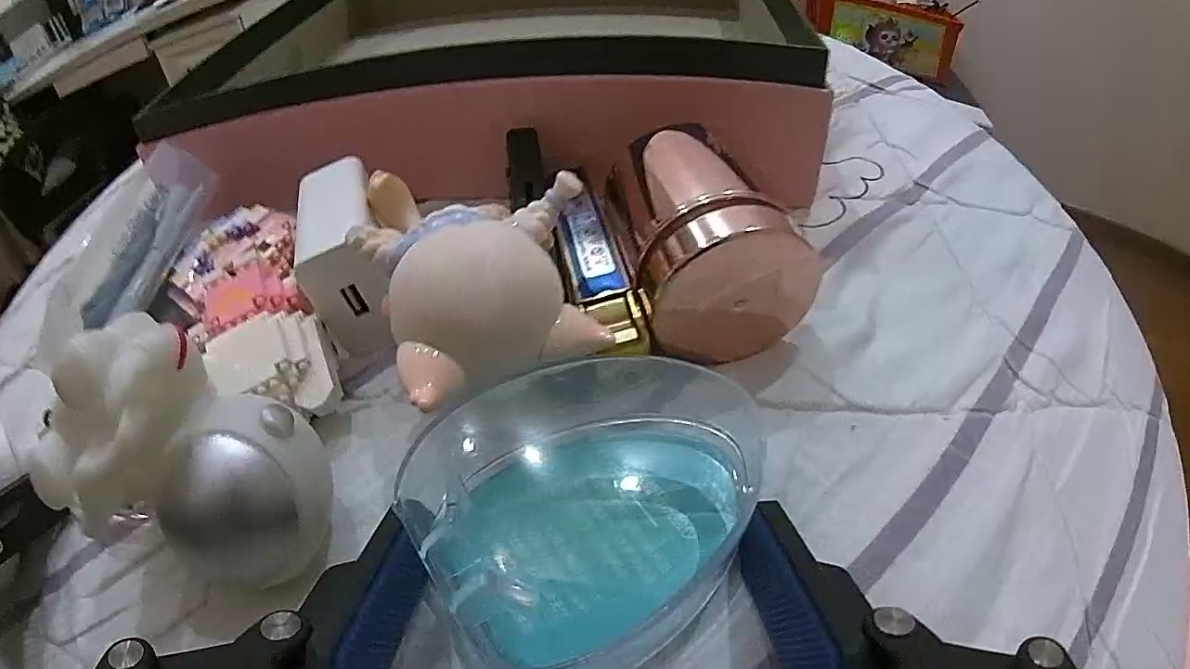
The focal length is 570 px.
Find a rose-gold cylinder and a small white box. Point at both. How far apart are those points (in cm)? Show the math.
Rose-gold cylinder: pixel (724, 269), depth ≈ 12.4 cm
Small white box: pixel (342, 286), depth ≈ 14.3 cm
Difference in the image plane ≈ 9.6 cm
Depth difference = 14.3 − 12.4 = 1.9 cm
Straight-line distance = √(difference in the image plane² + depth difference²) = √(9.6² + 1.9²) = 9.8 cm
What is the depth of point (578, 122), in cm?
17.1
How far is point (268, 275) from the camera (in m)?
0.146
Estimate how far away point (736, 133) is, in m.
0.167
